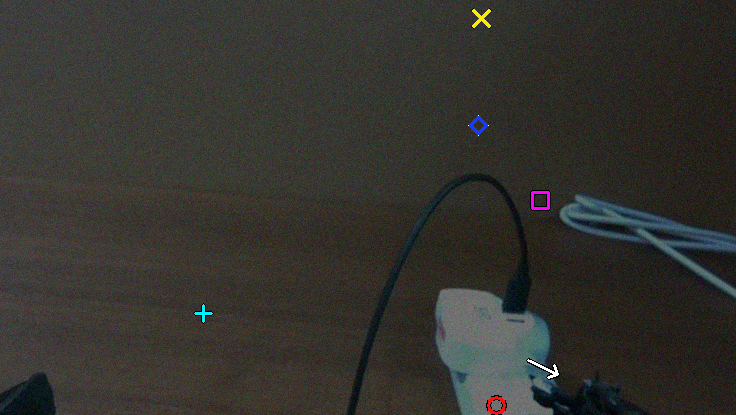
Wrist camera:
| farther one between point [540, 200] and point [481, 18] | point [540, 200] |
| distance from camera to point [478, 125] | 62.2 cm |
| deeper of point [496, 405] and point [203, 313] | point [203, 313] |
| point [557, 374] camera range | 41.0 cm |
